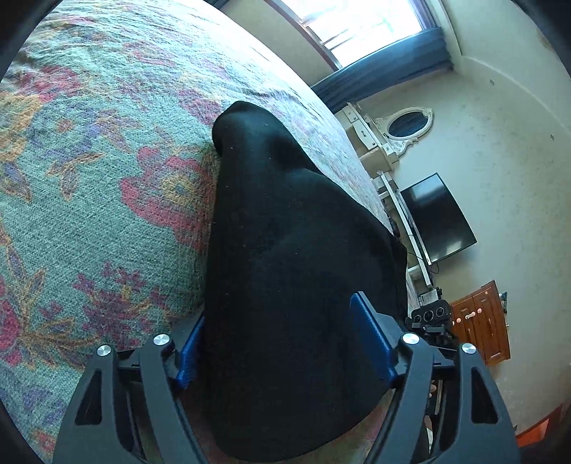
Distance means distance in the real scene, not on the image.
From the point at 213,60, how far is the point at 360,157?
2.272 m
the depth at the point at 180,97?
0.163 m
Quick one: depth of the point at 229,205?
0.123 m
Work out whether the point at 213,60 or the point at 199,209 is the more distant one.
the point at 213,60
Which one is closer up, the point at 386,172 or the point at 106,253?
the point at 106,253
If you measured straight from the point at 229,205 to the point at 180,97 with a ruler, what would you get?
0.144 m
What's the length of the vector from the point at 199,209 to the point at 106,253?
0.070 m
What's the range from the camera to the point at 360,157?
2.233 m
